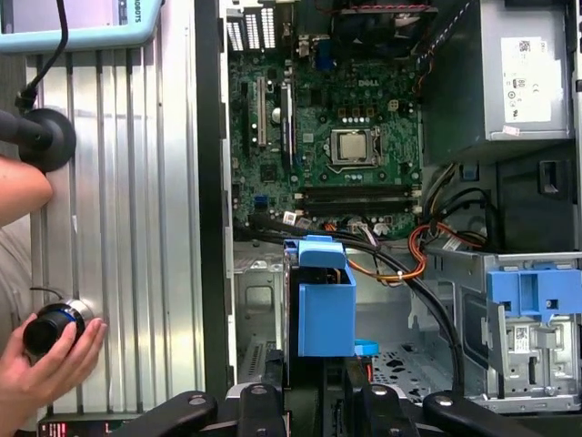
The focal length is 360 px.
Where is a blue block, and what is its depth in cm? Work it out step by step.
Pixel: (540, 293)
Edges: (533, 269), (537, 317)
Apparent size = √((537 - 533)² + (317 - 269)²) = 48 px
Actual size ≈ 4.2 cm
Depth = focal length · actual size / apparent size = 360 · 4.2 / 48 = 31.5 cm
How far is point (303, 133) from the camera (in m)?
0.462
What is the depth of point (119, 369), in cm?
47.5
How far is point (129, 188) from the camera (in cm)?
47.5
